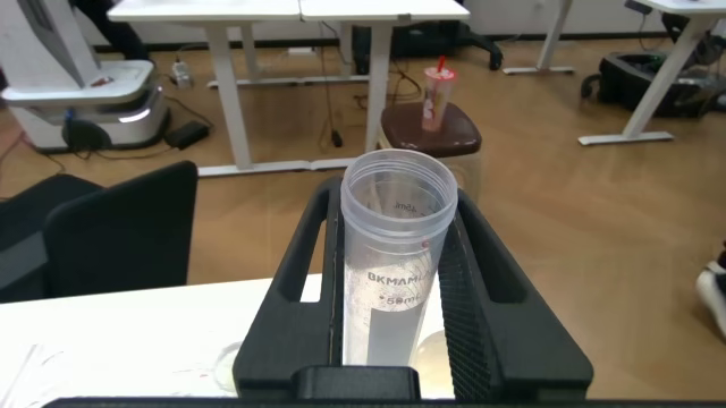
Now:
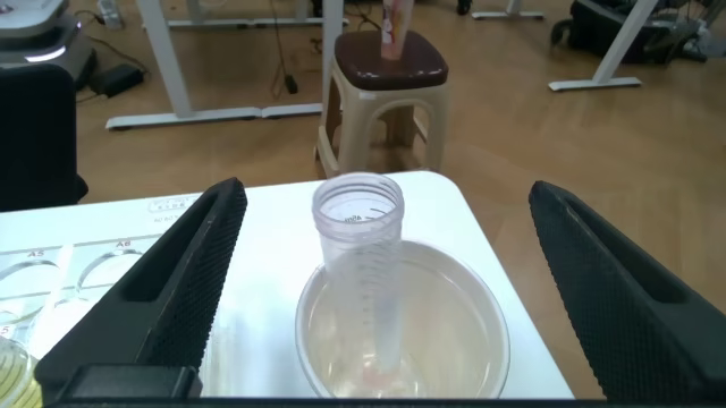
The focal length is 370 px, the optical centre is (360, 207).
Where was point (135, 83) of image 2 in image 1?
[201, 137]
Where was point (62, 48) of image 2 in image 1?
[147, 109]
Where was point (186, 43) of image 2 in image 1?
[245, 100]
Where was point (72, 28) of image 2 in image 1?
[154, 92]
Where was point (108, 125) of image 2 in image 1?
hidden
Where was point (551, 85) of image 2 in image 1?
[581, 139]
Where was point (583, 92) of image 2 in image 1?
[613, 146]
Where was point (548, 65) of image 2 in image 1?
[577, 119]
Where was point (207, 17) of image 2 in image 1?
[262, 76]
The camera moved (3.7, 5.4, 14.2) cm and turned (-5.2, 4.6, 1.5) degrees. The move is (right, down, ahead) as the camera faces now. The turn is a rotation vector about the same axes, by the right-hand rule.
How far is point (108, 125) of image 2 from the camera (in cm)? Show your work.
In image 1: hidden, so can't triangulate
Depth ≈ 141.5 cm
